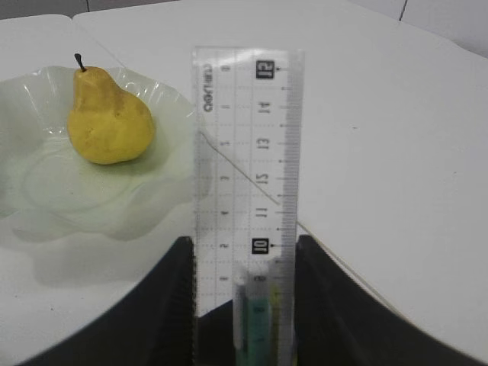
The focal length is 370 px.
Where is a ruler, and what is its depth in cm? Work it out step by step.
Position in the image: (248, 89)
Edges: (195, 206), (296, 206)
Size in pixels = 296 - 195 = 101 px
Actual size: about 3.0 cm
Distance from the camera = focal length * actual size / size in pixels = 370 * 3.0 / 101 = 11.0 cm
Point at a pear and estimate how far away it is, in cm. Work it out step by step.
Position in the image: (110, 125)
Edges: (73, 146), (120, 89)
Size in pixels = sqrt((120 - 73)^2 + (146 - 89)^2) = 74 px
Actual size: about 6.4 cm
Distance from the camera = focal length * actual size / size in pixels = 370 * 6.4 / 74 = 32.0 cm
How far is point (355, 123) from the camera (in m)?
0.455
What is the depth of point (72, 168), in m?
0.344
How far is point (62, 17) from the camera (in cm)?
64.8
